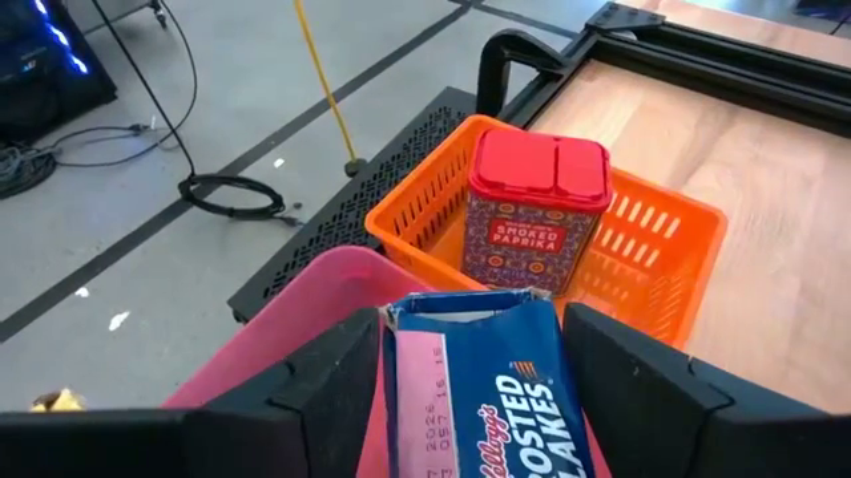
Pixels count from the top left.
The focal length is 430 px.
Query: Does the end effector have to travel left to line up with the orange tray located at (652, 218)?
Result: No.
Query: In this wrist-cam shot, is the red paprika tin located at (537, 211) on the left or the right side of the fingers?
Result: right
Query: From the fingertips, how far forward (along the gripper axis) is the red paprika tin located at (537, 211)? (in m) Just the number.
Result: 0.095
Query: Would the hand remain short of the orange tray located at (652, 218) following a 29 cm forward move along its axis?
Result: No.
